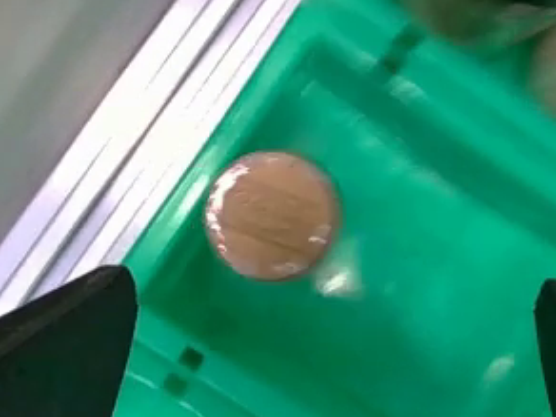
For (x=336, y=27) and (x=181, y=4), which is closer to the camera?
(x=336, y=27)

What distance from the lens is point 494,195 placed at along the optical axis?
0.286m

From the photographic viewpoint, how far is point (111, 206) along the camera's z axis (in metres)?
0.348

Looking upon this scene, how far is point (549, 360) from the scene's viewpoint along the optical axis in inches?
5.34

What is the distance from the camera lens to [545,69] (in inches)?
11.42

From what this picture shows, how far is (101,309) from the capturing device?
0.457 feet

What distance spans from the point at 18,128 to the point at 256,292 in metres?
0.127

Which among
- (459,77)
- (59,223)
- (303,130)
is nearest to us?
(459,77)

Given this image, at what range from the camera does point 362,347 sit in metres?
0.314

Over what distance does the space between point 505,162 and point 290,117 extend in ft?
0.347

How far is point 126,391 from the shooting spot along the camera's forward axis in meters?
0.239

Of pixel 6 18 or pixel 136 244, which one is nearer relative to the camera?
pixel 136 244

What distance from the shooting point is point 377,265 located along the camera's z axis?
0.315 m

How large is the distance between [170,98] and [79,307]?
9.09 inches

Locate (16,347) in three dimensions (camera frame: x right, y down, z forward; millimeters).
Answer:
(-36, 19, 107)

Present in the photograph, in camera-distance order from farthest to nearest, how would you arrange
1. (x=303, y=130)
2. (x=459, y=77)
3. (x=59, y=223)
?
(x=59, y=223)
(x=303, y=130)
(x=459, y=77)

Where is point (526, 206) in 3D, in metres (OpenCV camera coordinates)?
(0.092, -0.001, 0.270)

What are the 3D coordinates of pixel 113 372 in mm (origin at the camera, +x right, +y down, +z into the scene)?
(-31, 31, 146)

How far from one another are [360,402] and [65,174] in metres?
0.168

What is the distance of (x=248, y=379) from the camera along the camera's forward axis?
23.6cm

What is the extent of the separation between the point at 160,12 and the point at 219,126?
0.141 metres

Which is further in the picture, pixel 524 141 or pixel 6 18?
pixel 6 18
